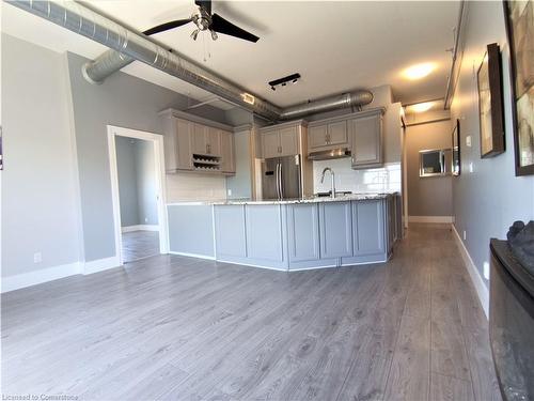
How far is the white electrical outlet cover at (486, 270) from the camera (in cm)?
197.0
